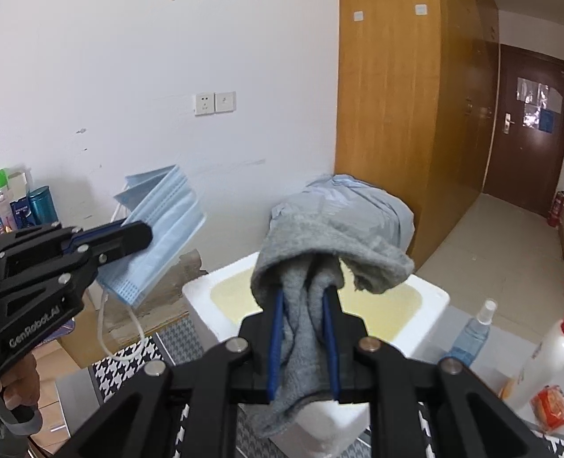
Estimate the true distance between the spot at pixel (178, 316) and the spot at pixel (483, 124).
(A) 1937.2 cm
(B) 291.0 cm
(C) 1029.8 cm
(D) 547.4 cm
B
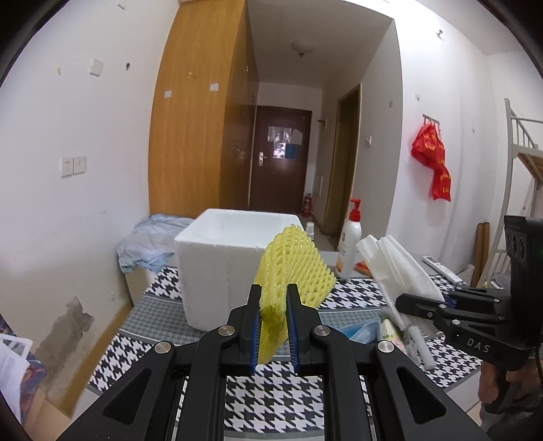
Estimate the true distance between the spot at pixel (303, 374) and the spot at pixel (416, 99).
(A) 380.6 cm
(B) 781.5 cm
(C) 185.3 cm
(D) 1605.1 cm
C
